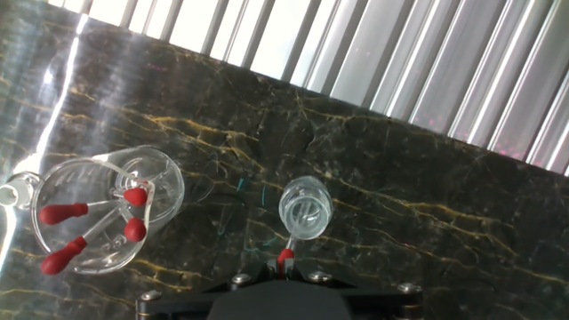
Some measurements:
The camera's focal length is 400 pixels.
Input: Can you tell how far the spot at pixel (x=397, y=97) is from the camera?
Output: Approximately 37.7 centimetres.
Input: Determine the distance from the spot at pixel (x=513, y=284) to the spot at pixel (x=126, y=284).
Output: Approximately 37.9 centimetres.
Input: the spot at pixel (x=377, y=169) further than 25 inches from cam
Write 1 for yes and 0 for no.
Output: 0
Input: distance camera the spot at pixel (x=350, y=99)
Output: Approximately 37.8 centimetres.
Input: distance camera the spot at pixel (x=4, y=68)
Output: Approximately 38.2 centimetres.
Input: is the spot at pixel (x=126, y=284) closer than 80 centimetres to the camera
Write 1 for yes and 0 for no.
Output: 1
